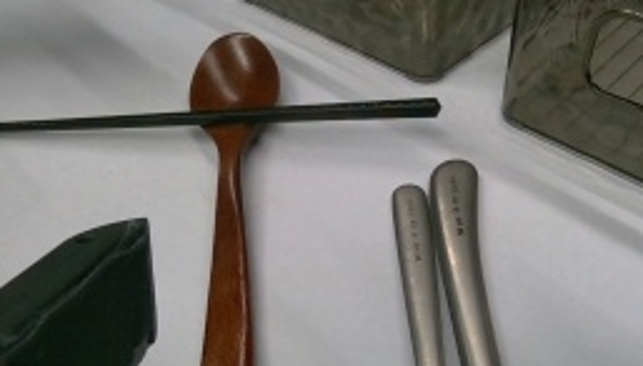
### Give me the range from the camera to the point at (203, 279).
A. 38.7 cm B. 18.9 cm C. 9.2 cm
B

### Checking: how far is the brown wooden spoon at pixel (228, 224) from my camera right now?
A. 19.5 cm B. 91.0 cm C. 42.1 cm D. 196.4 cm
A

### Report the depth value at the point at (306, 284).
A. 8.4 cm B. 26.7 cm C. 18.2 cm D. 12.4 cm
C

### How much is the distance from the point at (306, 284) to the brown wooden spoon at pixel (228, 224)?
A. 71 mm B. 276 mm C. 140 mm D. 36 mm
D

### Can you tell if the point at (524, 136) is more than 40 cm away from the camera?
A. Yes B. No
B

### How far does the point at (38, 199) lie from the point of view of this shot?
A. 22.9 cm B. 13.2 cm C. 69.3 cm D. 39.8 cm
A

